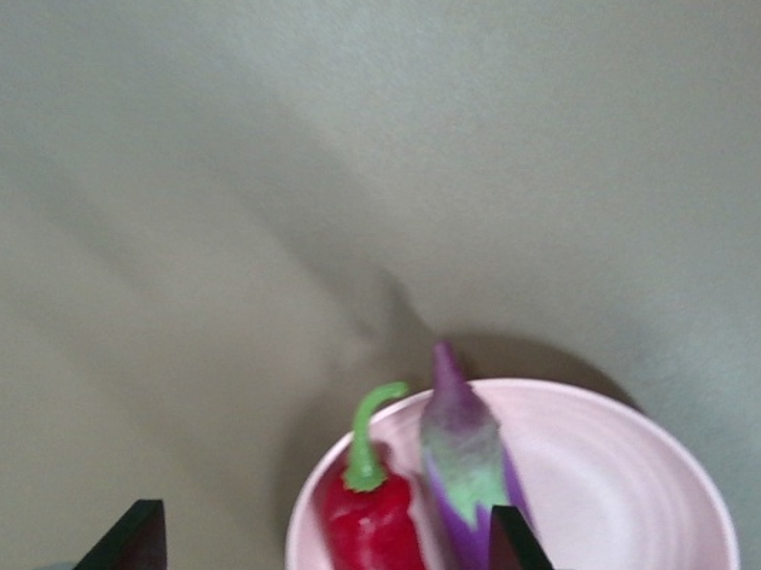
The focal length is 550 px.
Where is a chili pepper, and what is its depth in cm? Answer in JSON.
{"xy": [373, 539], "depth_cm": 23.8}
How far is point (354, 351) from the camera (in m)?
0.263
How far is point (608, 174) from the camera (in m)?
0.226
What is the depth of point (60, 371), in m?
0.289
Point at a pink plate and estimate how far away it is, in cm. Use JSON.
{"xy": [629, 511], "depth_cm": 25.4}
